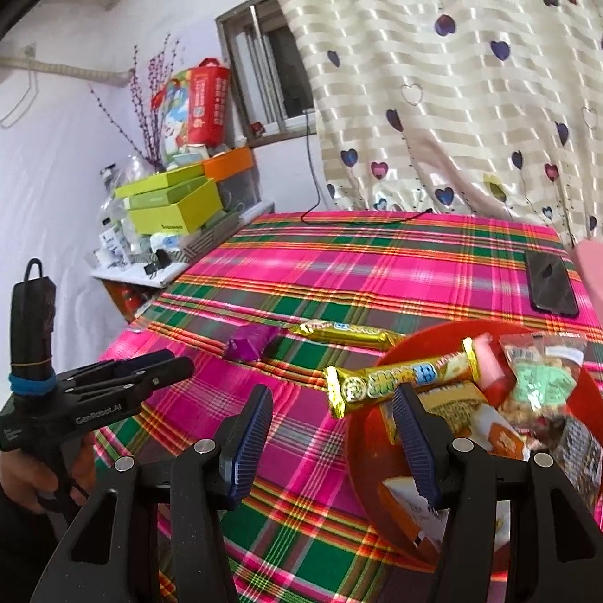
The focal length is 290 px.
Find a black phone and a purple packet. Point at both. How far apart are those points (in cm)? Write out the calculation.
Black phone: at (548, 283), depth ~ 32.4 cm
Purple packet: at (247, 342), depth ~ 32.0 cm
Offset in the image plane ~ 42.1 cm
Depth offset = 32.4 - 32.0 = 0.4 cm
Total distance = sqrt(offset in the image plane**2 + depth offset**2) = sqrt(42.1**2 + 0.4**2) = 42.1 cm
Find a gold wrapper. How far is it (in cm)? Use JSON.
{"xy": [353, 390], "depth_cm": 19.1}
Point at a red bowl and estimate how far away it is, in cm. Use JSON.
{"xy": [373, 459], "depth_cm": 20.6}
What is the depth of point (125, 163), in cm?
73.3
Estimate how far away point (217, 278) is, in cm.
51.8
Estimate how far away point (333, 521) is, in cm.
18.1
